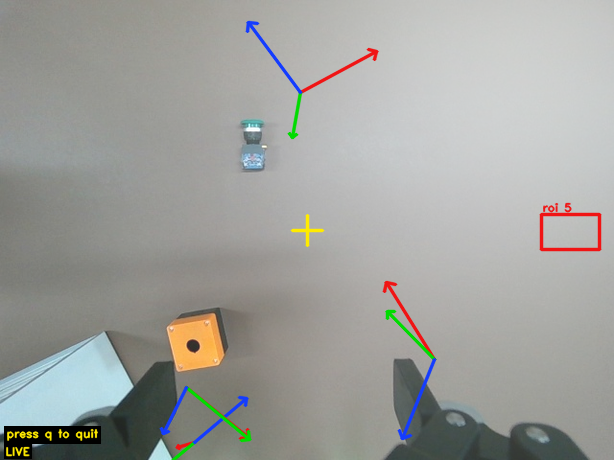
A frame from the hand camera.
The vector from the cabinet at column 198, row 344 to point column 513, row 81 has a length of 66.4 cm.
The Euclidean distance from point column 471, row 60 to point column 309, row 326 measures 51.3 cm.
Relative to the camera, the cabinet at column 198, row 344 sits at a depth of 60.5 cm.
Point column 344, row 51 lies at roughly 59.2 cm from the camera.
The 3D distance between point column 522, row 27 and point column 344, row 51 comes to 28.1 cm.
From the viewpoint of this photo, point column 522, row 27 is 58.0 cm away.
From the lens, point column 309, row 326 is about 64.9 cm away.
